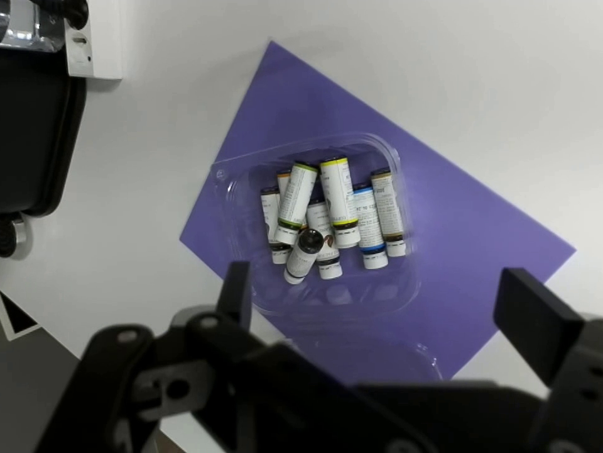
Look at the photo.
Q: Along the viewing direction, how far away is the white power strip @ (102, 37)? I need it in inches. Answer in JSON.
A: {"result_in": 20.1}
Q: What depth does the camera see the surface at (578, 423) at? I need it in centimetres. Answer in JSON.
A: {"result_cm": 7.7}
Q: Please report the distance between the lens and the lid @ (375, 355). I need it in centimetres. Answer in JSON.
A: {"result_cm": 47.4}
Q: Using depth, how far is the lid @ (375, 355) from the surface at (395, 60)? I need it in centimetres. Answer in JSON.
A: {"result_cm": 28.5}
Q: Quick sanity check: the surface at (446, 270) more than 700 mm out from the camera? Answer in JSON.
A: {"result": false}
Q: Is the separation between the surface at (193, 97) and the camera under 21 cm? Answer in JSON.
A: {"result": false}
